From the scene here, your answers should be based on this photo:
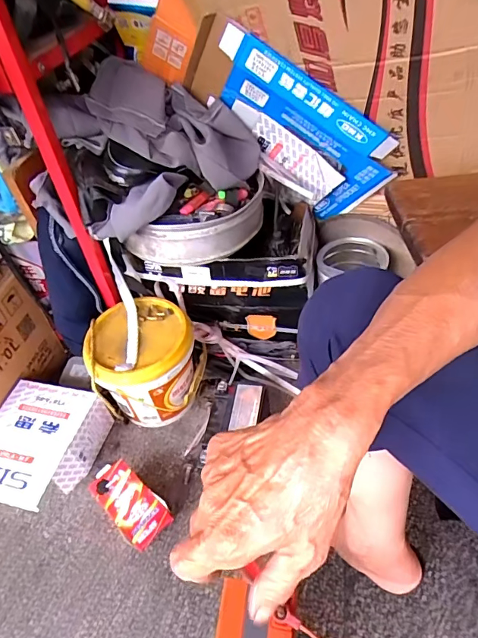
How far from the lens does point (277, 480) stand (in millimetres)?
242

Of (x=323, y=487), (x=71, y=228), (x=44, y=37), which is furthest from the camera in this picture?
(x=71, y=228)

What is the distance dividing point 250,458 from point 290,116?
551mm

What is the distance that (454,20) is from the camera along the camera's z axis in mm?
473

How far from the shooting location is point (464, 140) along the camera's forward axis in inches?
23.33

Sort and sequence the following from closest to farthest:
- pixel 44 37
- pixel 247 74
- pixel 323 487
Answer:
1. pixel 323 487
2. pixel 44 37
3. pixel 247 74

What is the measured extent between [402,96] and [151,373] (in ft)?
1.679

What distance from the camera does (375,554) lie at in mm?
503

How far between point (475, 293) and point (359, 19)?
0.395 m

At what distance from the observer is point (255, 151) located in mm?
728

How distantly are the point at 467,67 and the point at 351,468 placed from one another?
0.505 m

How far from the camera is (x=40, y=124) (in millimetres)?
549

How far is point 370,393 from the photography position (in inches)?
9.91

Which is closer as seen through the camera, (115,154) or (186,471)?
(115,154)

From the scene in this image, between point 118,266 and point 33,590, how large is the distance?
490 millimetres

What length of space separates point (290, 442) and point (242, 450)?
3.3 cm

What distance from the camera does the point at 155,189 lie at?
615 millimetres

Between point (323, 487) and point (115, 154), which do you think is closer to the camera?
point (323, 487)

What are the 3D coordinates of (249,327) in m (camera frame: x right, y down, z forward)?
(0.019, 0.017, 0.835)

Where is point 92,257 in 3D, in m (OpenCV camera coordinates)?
(-0.233, -0.099, 0.703)

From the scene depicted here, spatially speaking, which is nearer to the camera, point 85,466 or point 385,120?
point 385,120

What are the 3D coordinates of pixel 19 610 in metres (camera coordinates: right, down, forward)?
(-0.301, 0.399, 0.605)

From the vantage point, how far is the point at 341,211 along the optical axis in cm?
81.4
